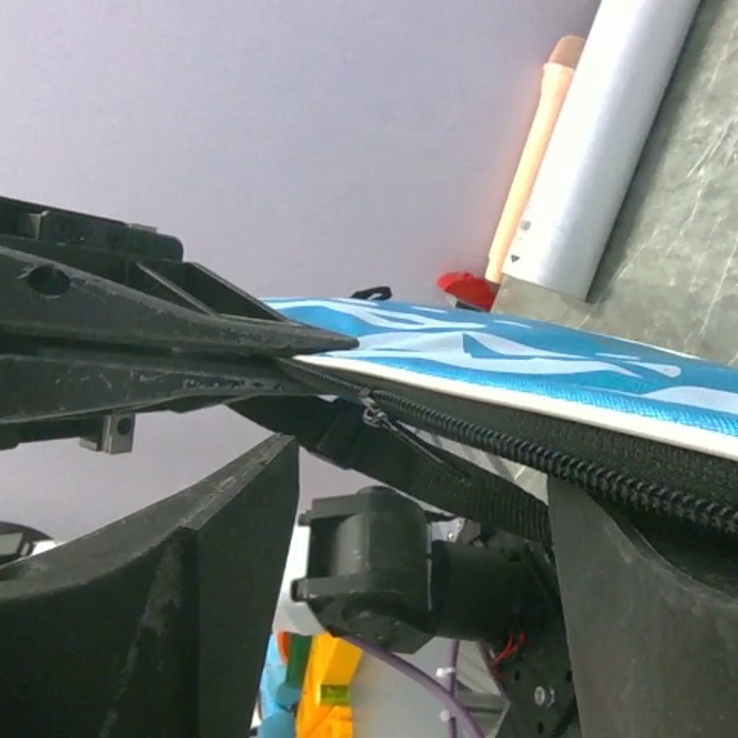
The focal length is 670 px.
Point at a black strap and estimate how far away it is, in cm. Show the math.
Position in the image: (432, 475)
Opposite edges: (384, 484), (407, 438)
Span in the image = √((407 - 384)² + (484 - 438)²) = 51 px
Real span ≈ 1.8 cm
Distance from the camera = focal length · real span / span in the image = 670 · 1.8 / 51 = 23.6 cm
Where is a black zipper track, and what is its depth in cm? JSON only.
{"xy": [605, 485], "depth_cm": 10.7}
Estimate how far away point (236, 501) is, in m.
0.10
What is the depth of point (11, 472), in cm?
64.0
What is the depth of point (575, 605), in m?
0.11
